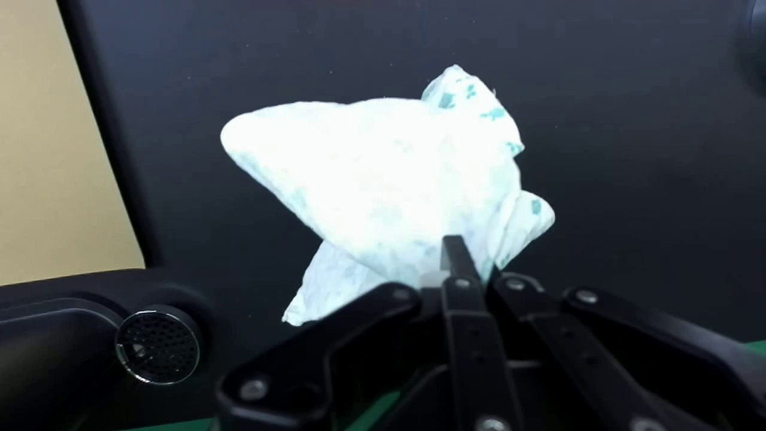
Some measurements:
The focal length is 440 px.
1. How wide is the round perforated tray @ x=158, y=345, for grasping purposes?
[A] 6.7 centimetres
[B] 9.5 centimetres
B
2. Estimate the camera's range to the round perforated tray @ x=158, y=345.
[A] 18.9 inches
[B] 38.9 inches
A
